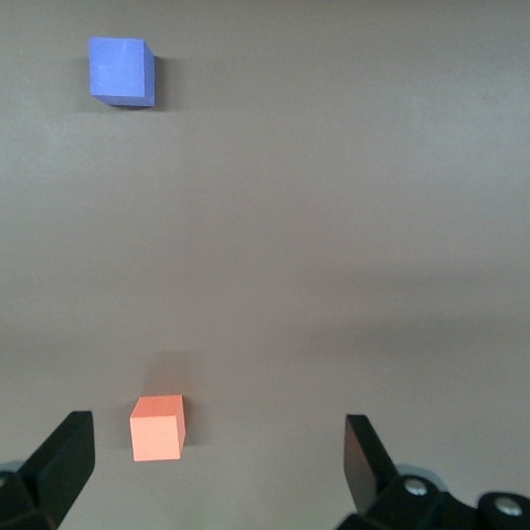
Turn the image a quarter turn anticlockwise: which of the small matte sky-blue cube at (x=122, y=63) or the orange block at (x=158, y=414) is then nearer the right-hand edge? The orange block.
Measuring the gap starting at the orange block at (x=158, y=414) and ending at the gripper, which direction would the ruler point, from the camera's view, right or left? Right.
Measuring in pixels up from the bottom edge of the photo, is the orange block at (x=158, y=414) at a greater height than the small matte sky-blue cube at (x=122, y=63)? No.
